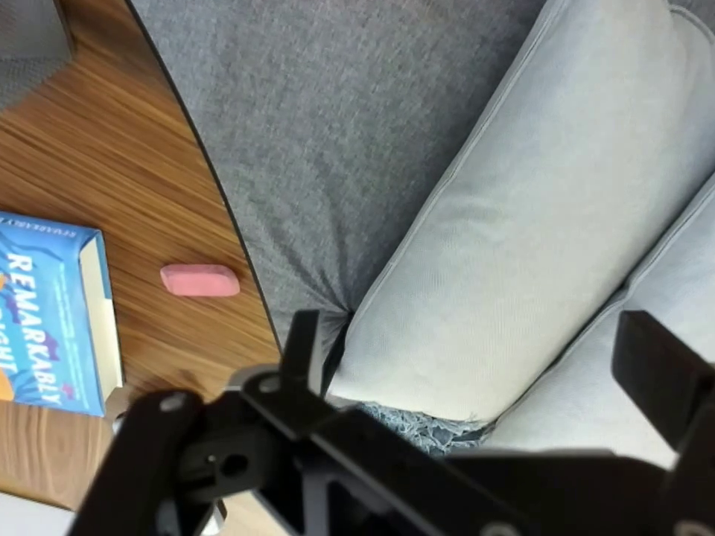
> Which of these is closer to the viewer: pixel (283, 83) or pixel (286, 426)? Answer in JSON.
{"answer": "pixel (286, 426)"}
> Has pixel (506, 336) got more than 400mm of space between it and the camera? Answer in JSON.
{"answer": true}
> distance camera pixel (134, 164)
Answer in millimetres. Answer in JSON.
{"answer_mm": 341}
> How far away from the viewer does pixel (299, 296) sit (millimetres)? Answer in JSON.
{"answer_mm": 990}
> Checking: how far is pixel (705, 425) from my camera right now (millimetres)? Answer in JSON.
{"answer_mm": 93}
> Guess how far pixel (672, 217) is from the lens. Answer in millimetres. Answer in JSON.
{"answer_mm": 680}
